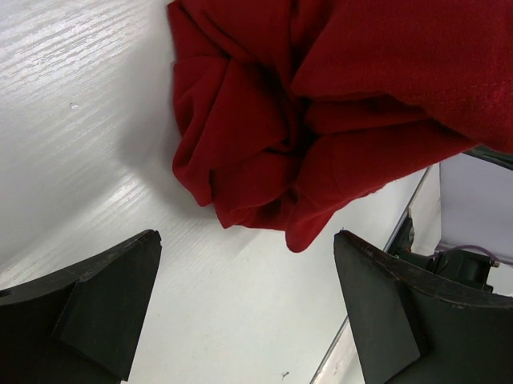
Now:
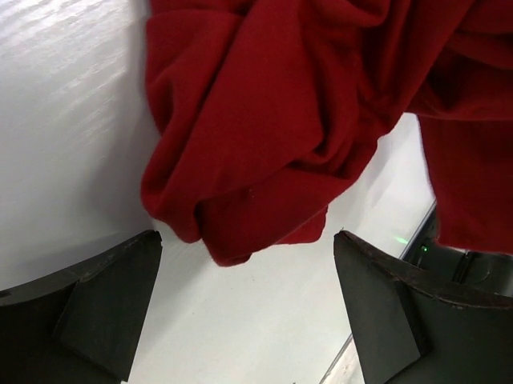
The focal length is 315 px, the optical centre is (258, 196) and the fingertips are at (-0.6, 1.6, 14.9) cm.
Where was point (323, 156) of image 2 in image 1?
[288, 147]
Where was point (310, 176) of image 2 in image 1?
[281, 159]
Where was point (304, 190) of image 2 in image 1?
[278, 169]
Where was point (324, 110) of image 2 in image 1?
[286, 118]
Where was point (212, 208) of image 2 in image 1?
[219, 177]
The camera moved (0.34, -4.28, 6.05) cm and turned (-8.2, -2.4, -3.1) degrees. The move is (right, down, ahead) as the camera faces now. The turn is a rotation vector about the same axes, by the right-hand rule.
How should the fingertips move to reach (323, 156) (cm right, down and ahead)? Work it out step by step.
Same point in image 1: (288, 147)
Lens distortion: small
Without the rotation = (288, 147) rotated by (8.2, 2.4, 3.1) degrees = (307, 101)
Disparity in y = 101 − 156 = -55 px
Pixels from centre = 101 − 196 = -95 px
Depth = (focal length × move down − pixels from centre × move ahead) / disparity = (315 × (-4.28) − (-95) × 6.05) / (-55) = (-1348.2 − (-574.75)) / (-55) = -773.45 / (-55) = 14.1 cm
Right of the camera = (x − centre x) × depth / focal length = (323 − 258) × 14.1 / 315 = 2.9 cm
Down from the camera = (y − centre y) × depth / focal length = (156 − 196) × 14.1 / 315 = -1.8 cm
From the fingertips = (right, down, depth) − fingertips = (2.9, -1.8, 14.1) − (-0.6, 1.6, 14.9) = (3.5, -3.4, -0.8) cm
Between the fingers? no
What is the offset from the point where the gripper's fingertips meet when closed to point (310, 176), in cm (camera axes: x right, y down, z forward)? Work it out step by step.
Same point in image 1: (281, 159)
Lens distortion: small
Without the rotation = (281, 159) rotated by (8.2, 2.4, 3.1) degrees = (298, 114)
Disparity in y = 114 − 176 = -62 px
Pixels from centre = 114 − 196 = -82 px
Depth = (focal length × move down − pixels from centre × move ahead) / disparity = (315 × (-4.28) − (-82) × 6.05) / (-62) = (-1348.2 − (-496.1)) / (-62) = -852.1 / (-62) = 13.7 cm
Right of the camera = (x − centre x) × depth / focal length = (310 − 258) × 13.7 / 315 = 2.3 cm
Down from the camera = (y − centre y) × depth / focal length = (176 − 196) × 13.7 / 315 = -0.9 cm
From the fingertips = (right, down, depth) − fingertips = (2.3, -0.9, 13.7) − (-0.6, 1.6, 14.9) = (2.9, -2.5, -1.2) cm
Between the fingers? no
